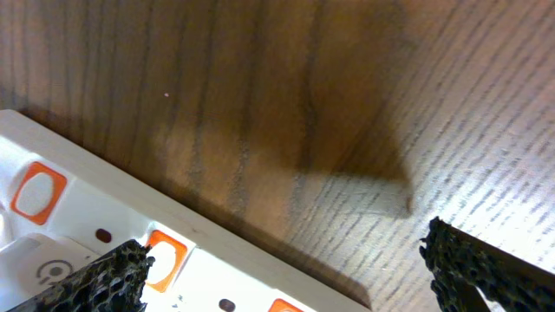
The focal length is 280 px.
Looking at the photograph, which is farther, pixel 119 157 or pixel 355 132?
pixel 119 157

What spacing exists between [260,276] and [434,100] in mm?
91

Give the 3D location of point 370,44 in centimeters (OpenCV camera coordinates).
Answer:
(3.1, -3.6, 9.2)

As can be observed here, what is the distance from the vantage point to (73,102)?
12.0cm

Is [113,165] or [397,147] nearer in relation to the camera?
[397,147]

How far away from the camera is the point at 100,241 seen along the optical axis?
0.108 meters

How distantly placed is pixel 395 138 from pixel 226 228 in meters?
0.079

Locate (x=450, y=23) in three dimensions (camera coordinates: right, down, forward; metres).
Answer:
(0.054, -0.040, 0.086)

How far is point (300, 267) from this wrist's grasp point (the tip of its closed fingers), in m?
0.035

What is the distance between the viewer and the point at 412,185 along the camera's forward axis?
0.342ft

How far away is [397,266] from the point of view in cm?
11.6

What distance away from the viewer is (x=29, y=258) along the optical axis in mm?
88

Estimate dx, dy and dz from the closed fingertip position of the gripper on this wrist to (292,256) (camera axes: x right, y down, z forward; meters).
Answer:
(0.008, 0.010, 0.029)

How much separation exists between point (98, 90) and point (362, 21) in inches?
4.19

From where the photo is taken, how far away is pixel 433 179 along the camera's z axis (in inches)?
4.01

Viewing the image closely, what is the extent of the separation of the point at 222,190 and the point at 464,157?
92 mm

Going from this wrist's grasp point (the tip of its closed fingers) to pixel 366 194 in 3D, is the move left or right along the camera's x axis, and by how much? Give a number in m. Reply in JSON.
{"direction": "right", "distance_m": 0.035}

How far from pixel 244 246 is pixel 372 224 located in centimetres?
5.3

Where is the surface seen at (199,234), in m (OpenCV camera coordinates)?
(-0.031, 0.032, 0.114)

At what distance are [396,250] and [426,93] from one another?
0.062 metres

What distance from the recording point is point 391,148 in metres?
0.101

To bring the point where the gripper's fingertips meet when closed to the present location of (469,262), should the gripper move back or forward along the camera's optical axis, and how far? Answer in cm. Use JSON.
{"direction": "back", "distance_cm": 2.0}

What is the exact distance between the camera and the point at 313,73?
0.098m

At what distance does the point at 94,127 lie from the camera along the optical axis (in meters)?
0.122

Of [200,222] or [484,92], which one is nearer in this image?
[484,92]
